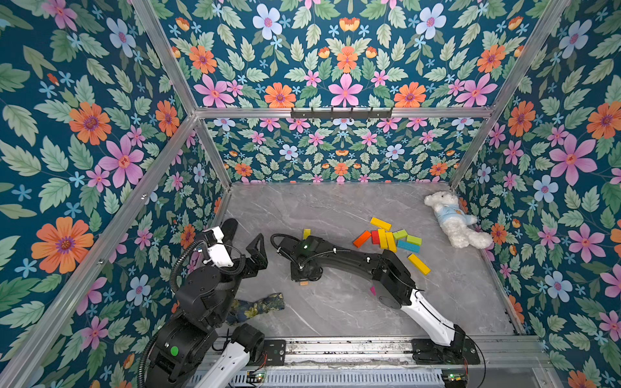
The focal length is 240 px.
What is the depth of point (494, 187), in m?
0.982
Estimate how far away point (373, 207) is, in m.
1.134
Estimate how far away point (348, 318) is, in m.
0.822
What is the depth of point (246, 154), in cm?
112.4
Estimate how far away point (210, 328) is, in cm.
42.8
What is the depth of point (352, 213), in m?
1.106
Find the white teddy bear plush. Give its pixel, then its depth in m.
(452, 216), 0.985 m
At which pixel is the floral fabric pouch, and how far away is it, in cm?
(240, 311), 79.8 cm
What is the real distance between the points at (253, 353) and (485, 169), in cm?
112.0
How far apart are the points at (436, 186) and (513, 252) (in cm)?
45.5
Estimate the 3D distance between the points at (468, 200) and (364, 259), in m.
0.833
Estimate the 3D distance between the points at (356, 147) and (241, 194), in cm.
61.5
